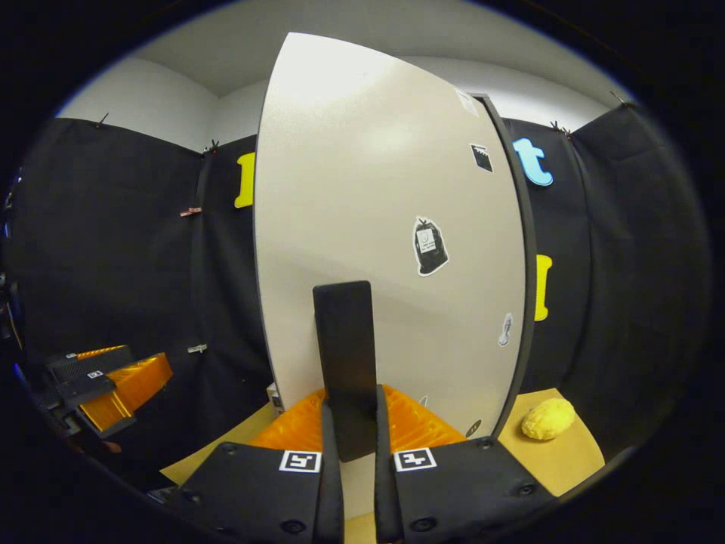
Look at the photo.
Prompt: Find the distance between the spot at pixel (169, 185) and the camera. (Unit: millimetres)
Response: Approximately 739 millimetres.

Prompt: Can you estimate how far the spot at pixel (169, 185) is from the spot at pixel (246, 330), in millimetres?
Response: Approximately 797 millimetres.

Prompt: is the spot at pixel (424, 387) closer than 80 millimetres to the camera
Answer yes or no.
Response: No.

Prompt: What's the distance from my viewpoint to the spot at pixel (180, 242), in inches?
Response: Approximately 31.1 inches.

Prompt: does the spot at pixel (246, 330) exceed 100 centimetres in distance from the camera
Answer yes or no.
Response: No.

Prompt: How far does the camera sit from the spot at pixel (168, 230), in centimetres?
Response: Approximately 76.9 centimetres.

